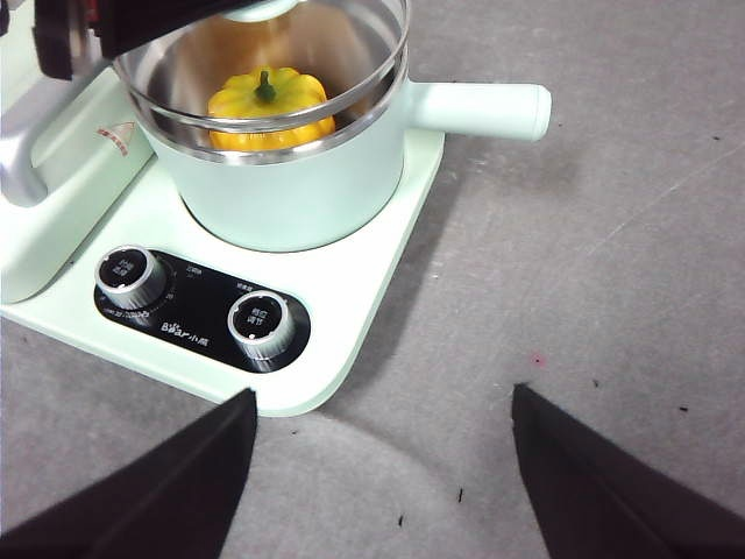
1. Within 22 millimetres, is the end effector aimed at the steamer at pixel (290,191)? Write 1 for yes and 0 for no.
0
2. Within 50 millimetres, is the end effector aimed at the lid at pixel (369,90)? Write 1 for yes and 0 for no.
0
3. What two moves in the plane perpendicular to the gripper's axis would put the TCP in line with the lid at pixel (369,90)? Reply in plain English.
It's 7 millimetres to the left and 64 millimetres up in the gripper's frame.
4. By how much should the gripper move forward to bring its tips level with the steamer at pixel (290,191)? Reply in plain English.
Still 173 millimetres.
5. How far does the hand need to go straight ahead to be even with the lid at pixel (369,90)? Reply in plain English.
Close to 179 millimetres.
